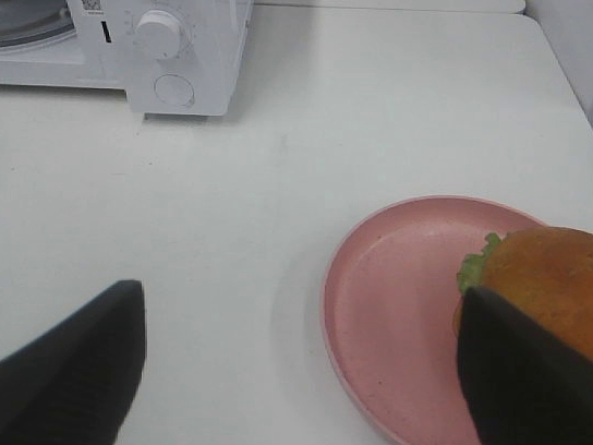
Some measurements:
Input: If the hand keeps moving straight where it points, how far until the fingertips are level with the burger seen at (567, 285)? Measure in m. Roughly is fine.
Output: 0.13
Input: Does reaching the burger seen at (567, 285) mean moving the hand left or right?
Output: right
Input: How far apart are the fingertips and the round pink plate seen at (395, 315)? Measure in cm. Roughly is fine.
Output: 27
